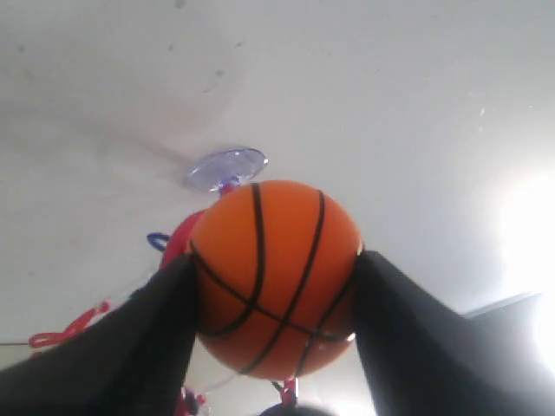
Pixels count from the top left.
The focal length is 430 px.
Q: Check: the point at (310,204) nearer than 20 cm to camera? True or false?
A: true
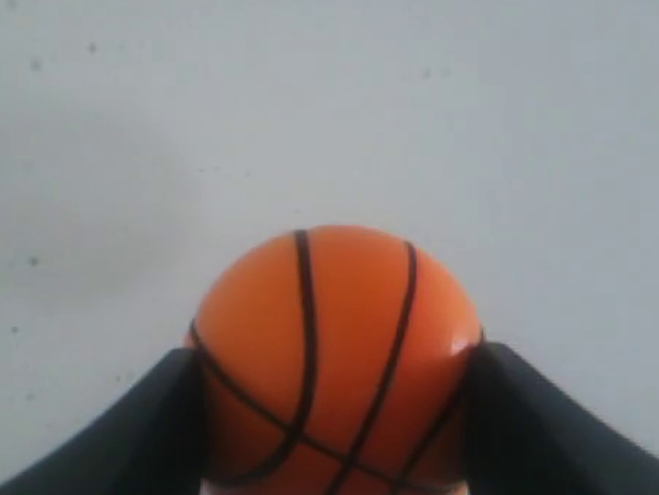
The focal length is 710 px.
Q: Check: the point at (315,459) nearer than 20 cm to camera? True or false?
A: true
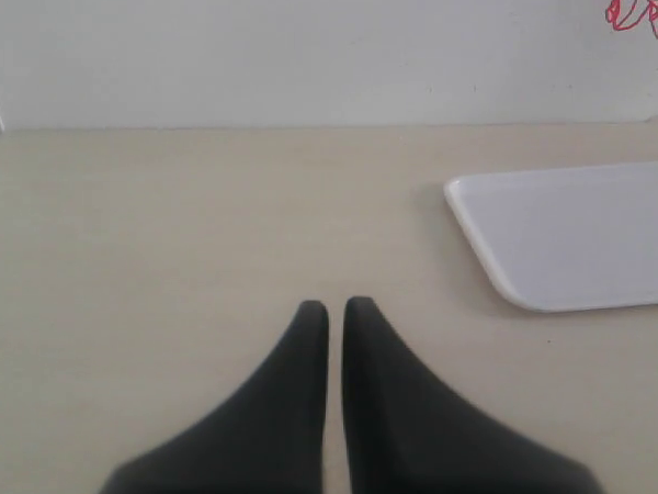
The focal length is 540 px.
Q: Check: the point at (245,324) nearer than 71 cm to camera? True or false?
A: true
